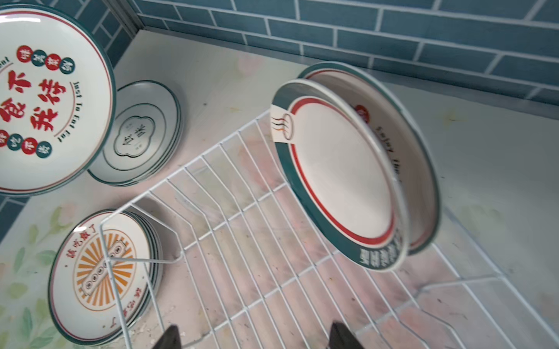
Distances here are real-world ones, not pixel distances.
- Can you estimate how far the spot at <365, 24> is from the spot at <230, 323>?
- The distance is about 44.6cm.
- How far into the scene is the spot at <365, 24>, counting from the camera?
- 41.5cm or so.
- Going by depth from the camera, is the spot at <398, 197> the nearer one relative to the spot at <429, 338>?
- Yes.
- Guess how far the spot at <525, 281> is from the lens.
- Depth: 31.9cm.
- In this picture, how far from the camera is the spot at <230, 323>?
- The spot at <230, 323> sits about 33.8cm away.
- I want to know how far the spot at <376, 344> is from the camera.
- Roughly 31.3cm.
- quick q: the spot at <335, 227> under 19cm from the cam?
- No.
